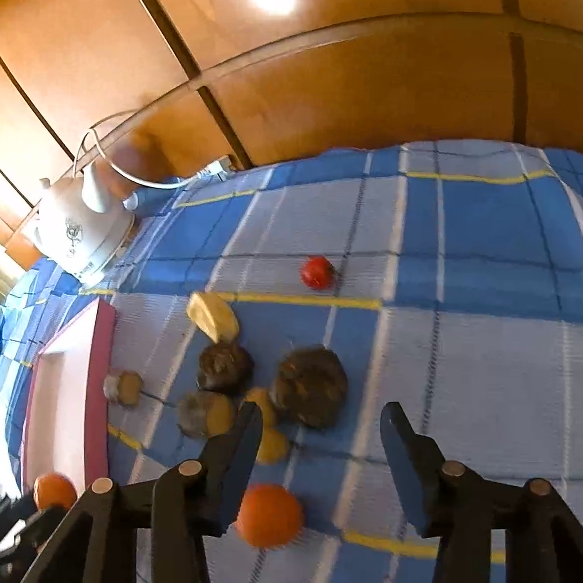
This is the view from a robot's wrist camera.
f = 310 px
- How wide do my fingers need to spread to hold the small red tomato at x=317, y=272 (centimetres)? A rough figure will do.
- approximately 3 centimetres
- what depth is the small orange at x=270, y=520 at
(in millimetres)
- approximately 135 millimetres
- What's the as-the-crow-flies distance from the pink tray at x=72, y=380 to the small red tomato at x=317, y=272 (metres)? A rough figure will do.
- approximately 0.34 metres
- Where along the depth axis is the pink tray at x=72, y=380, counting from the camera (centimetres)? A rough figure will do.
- approximately 29 centimetres
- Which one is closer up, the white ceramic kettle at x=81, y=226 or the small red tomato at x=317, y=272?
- the small red tomato
